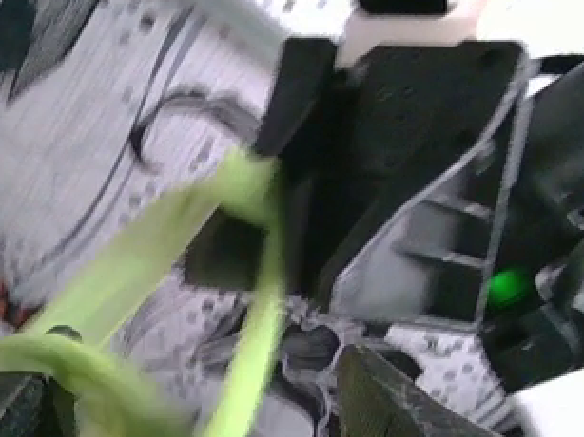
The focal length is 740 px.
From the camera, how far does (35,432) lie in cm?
10.6

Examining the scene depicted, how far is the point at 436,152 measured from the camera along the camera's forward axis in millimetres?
218

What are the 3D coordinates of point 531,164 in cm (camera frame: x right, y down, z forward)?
(9.8, -2.2, 31.8)

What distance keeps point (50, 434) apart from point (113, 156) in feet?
2.340

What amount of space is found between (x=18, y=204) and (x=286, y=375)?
0.386 m

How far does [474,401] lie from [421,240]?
0.730 meters

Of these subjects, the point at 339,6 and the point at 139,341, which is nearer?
the point at 339,6

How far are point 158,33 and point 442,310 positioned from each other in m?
0.574

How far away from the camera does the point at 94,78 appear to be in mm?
765

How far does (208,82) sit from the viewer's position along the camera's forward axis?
75.4 centimetres

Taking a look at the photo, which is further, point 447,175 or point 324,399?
point 324,399

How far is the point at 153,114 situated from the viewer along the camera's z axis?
30.58 inches

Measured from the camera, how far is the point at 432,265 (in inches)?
9.11

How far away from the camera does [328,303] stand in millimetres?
206

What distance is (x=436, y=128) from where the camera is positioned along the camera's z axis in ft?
0.743

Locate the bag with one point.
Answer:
(122, 432)

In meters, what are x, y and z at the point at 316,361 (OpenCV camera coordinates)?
(0.029, 0.175, 0.899)

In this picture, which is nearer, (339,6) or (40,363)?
(40,363)
